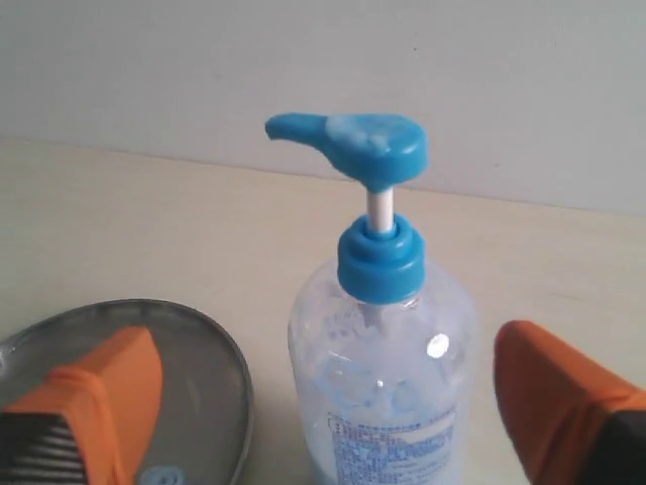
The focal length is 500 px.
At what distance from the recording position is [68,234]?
0.570 m

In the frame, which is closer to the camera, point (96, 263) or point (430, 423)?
point (430, 423)

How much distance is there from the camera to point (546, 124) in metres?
0.502

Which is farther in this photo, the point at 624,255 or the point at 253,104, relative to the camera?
the point at 253,104

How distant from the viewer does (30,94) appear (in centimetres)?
71.8

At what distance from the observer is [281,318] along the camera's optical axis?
450 mm

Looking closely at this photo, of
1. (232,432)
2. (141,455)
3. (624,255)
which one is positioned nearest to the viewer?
(141,455)

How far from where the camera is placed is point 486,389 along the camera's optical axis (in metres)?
0.104

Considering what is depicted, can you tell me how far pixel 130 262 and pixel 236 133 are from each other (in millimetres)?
212

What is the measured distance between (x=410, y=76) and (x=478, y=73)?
68 millimetres

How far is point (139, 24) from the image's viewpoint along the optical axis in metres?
0.586

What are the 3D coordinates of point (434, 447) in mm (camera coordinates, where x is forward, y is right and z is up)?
(214, 49, -96)

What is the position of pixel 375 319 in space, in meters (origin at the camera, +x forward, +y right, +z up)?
(0.197, 0.022, -0.039)

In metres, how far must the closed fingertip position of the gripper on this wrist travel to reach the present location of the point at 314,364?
0.093

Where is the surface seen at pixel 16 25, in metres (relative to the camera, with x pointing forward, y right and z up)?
(0.648, -0.393, 0.254)

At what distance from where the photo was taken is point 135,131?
695 mm

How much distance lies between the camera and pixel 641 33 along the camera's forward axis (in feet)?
1.399

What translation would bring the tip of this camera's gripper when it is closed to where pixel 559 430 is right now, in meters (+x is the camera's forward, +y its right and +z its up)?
(-0.042, 0.036, 0.001)

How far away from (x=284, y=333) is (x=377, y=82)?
0.927 ft

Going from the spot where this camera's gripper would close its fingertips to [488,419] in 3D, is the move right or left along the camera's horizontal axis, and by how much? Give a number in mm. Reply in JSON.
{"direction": "right", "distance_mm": 33}

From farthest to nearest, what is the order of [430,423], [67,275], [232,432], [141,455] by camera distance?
[67,275] → [232,432] → [430,423] → [141,455]

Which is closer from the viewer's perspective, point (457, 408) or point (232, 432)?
point (457, 408)

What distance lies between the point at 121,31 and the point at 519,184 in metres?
0.496

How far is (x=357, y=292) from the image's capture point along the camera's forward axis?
0.196 m

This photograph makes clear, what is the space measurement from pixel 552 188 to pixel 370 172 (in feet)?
1.462

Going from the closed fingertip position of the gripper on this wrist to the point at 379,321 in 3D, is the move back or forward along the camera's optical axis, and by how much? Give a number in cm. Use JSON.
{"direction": "forward", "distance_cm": 7.7}

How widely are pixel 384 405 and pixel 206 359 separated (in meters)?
0.246
